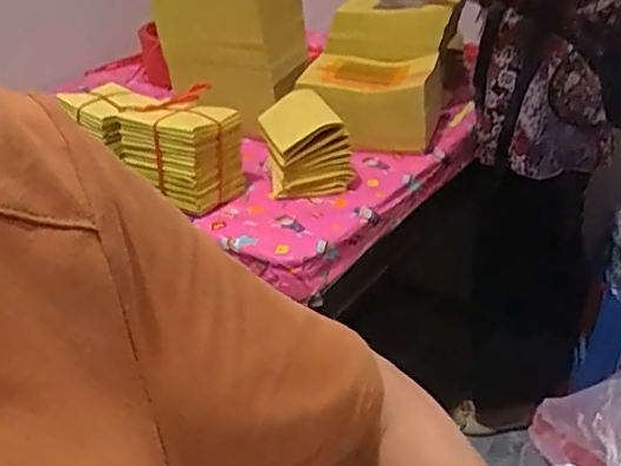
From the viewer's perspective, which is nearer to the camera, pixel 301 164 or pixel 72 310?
pixel 72 310

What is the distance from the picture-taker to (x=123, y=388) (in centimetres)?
20.1

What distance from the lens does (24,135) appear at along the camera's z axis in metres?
0.19

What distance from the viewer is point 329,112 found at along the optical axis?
3.603 ft

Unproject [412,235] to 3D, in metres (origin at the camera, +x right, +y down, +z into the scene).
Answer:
(0.286, 0.008, 1.896)

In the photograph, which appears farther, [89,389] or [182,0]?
[182,0]

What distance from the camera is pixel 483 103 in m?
1.27

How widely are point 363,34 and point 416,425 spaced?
1119 millimetres

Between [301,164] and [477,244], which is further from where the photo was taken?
[477,244]

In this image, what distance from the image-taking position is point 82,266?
0.640 ft

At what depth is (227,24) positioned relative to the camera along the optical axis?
1.21m

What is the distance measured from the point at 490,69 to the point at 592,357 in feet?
2.46

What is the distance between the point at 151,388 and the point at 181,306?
32mm

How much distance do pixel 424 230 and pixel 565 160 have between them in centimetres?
65.4

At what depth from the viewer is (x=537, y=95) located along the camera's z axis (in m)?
1.21

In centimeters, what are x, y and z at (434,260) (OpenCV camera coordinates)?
(34.6, 7.8, 187.9)

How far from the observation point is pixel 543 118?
1.21m

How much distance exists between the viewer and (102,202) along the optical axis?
0.20 metres

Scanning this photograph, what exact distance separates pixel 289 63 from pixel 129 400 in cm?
107.7

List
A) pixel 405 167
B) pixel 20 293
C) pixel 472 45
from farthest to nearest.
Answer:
pixel 472 45
pixel 405 167
pixel 20 293

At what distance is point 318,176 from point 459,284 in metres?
0.90

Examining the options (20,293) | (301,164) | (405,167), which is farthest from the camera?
(405,167)

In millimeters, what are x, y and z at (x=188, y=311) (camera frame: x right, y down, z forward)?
(-43, 28, 234)
